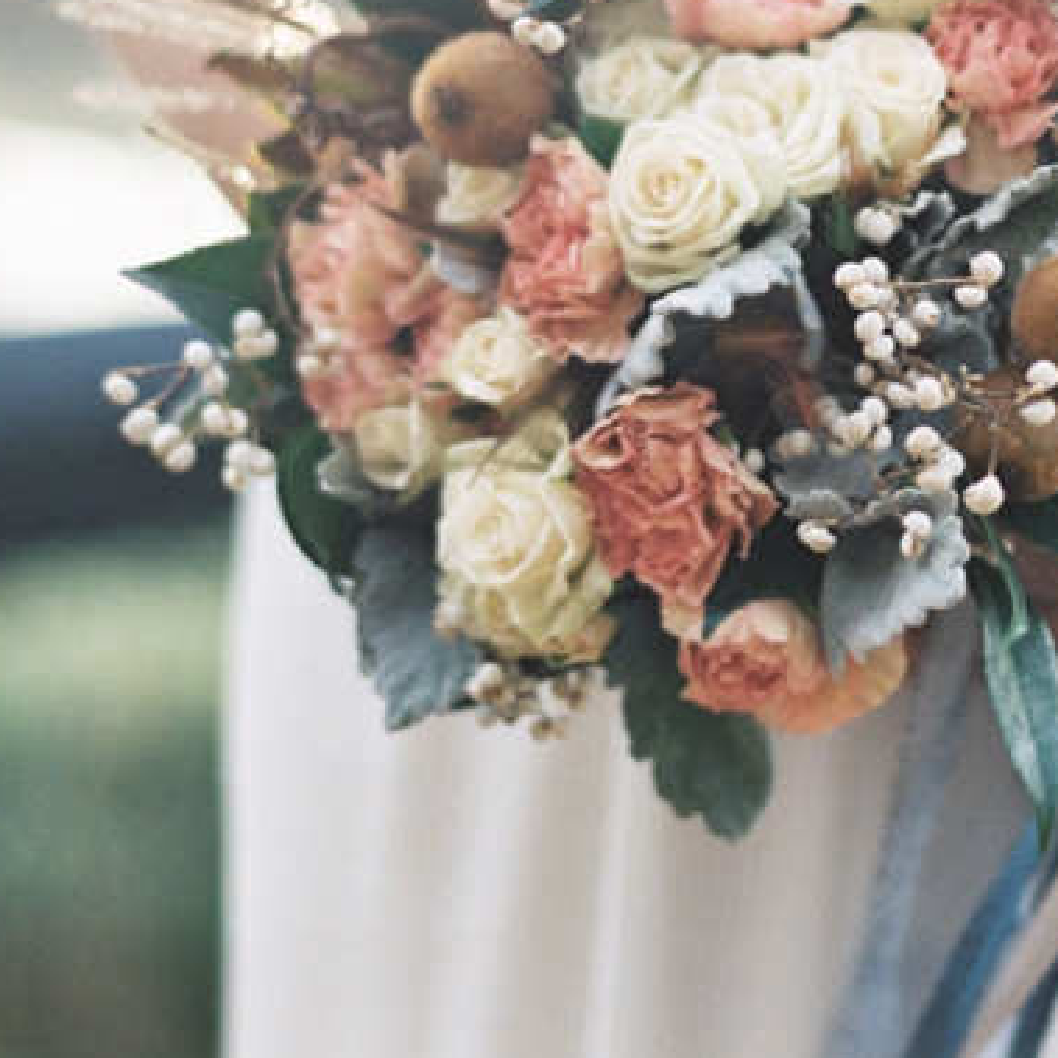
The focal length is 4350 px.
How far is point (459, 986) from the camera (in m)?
1.419
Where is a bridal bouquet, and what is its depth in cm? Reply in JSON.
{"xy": [774, 174], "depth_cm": 116.6}
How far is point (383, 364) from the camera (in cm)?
123.7
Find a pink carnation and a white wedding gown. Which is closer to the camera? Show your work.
Pink carnation: pixel (358, 297), depth ≈ 123.6 cm
White wedding gown: pixel (531, 889), depth ≈ 139.9 cm
Compare the depths: 123.6 < 139.9
Answer: pink carnation
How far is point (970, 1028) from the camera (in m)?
1.283
